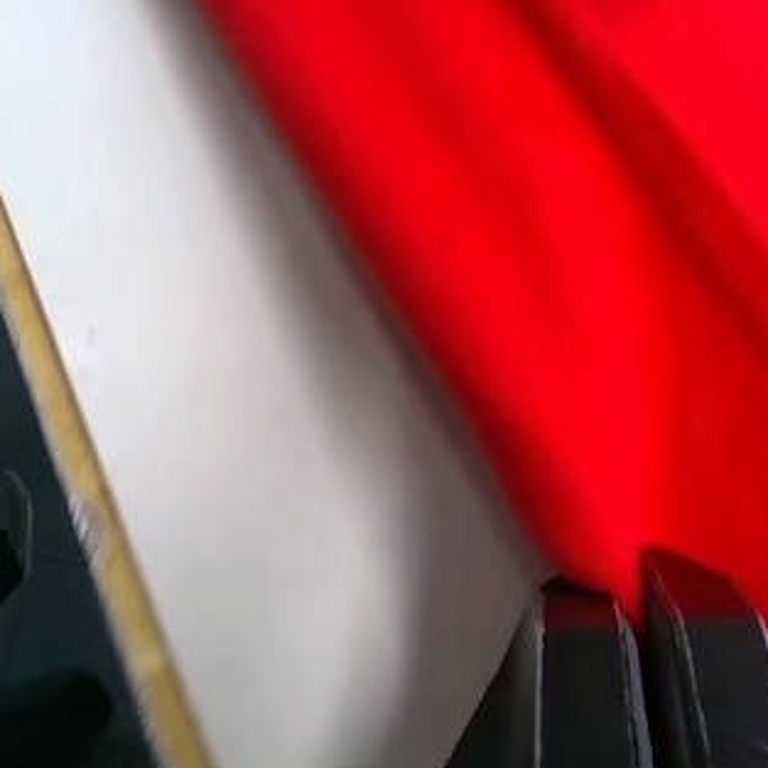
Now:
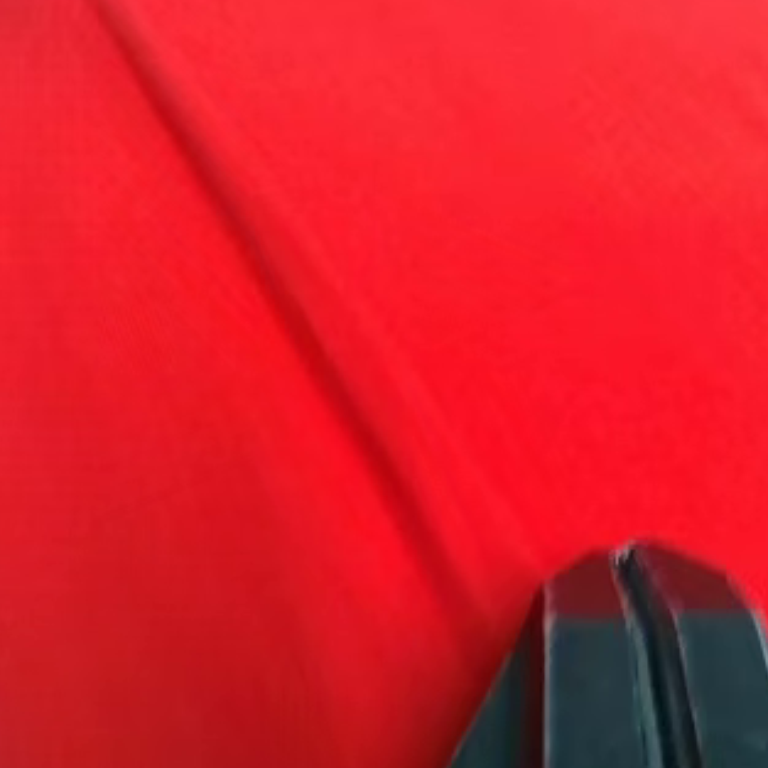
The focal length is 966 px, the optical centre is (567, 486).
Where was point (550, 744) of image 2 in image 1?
on the gripper
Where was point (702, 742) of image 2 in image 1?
on the gripper
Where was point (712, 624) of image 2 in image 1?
on the gripper
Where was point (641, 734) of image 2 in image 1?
on the gripper
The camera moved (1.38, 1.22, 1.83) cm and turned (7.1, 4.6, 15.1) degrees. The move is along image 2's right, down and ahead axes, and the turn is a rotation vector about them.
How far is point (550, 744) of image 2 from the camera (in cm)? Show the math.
Same point in image 1: it moves with the camera, so can't triangulate
Estimated depth ≈ 6.3 cm
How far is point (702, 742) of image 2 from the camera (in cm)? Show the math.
Same point in image 1: it moves with the camera, so can't triangulate
Estimated depth ≈ 6.3 cm
